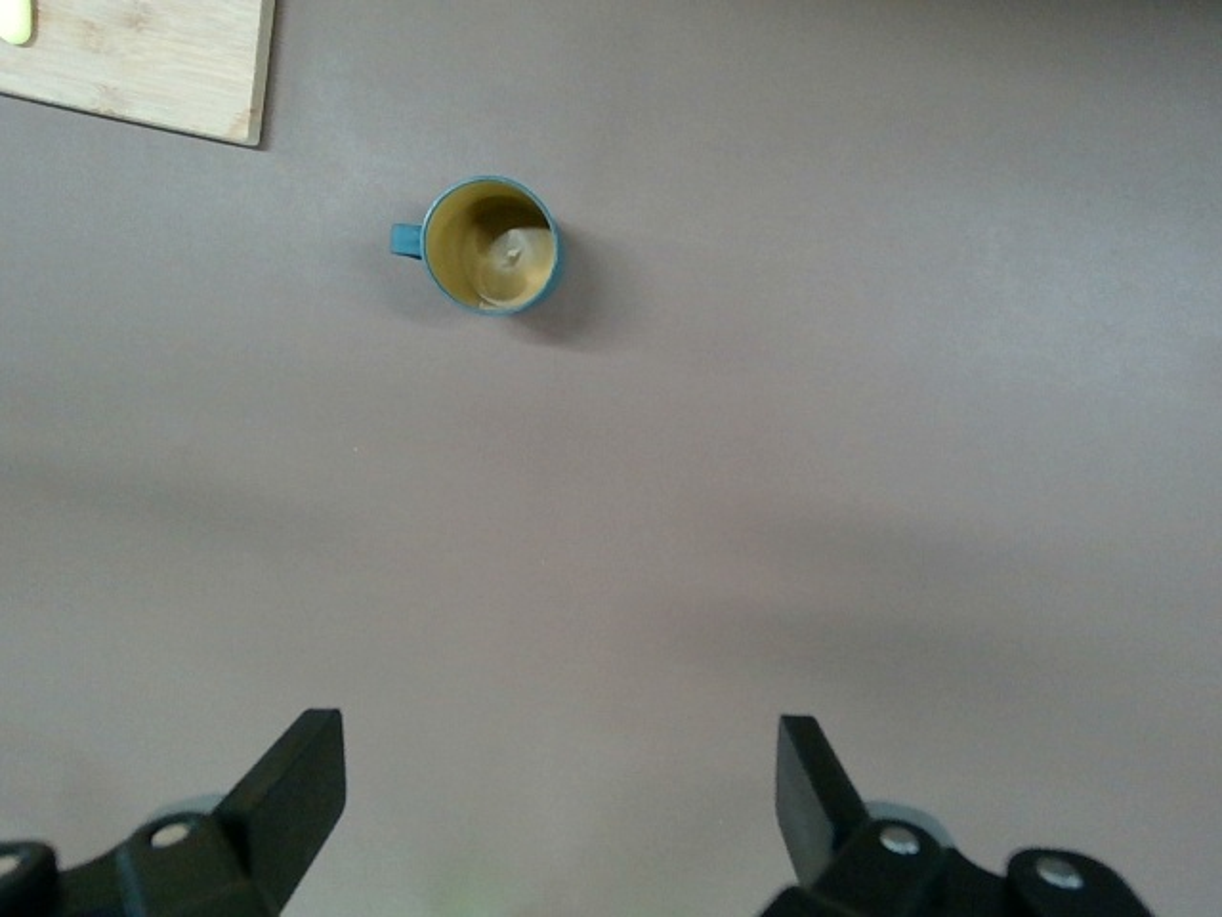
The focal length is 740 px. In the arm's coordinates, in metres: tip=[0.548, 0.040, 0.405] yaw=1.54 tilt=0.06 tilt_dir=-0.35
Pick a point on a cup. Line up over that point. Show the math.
Cup: pixel (485, 239)
Where the gripper would land: (606, 448)
Offset right in the image ≈ -0.085 m
Offset up in the image ≈ 0.153 m
Image right, in the arm's axes = (cos(yaw), sin(yaw)) = (cos(1.54), sin(1.54)) = (0.031, 1.000)
Image up, in the arm's axes = (-sin(yaw), cos(yaw)) = (-1.000, 0.031)
Move = offset right × image right + offset up × image up = -0.085 × (0.031, 1.000) + 0.153 × (-1.000, 0.031) = (-0.156, -0.080) m
Goal = tip + move = (0.548, 0.040) + (-0.156, -0.080) = (0.392, -0.040) m
Length of the move = √((-0.156)² + (-0.080)²) = 0.175 m
Lined up already (within 0.02 m)? 0.175 ≥ 0.02, so no
